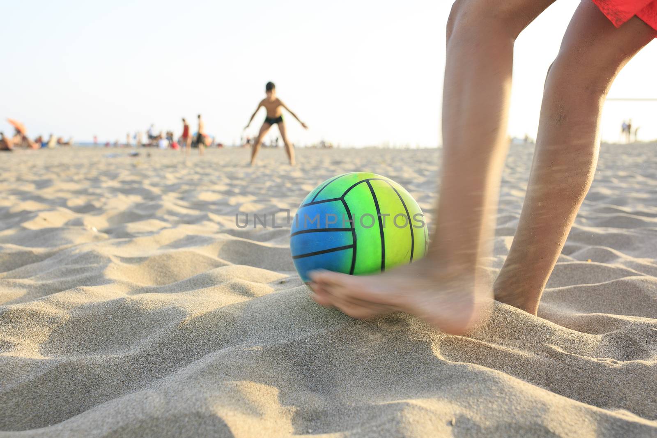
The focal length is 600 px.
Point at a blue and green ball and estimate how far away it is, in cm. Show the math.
Location: (357, 226)
Edge pixels: (291, 235), (423, 218)
Apparent size = √((423 − 291)² + (235 − 218)²) = 133 px
True size ≈ 19.5 cm
Distance = focal length × true size / apparent size = 600 × 19.5 / 133 = 88.0 cm
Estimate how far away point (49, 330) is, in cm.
83.6
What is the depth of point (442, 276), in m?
0.749
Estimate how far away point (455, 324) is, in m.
0.740
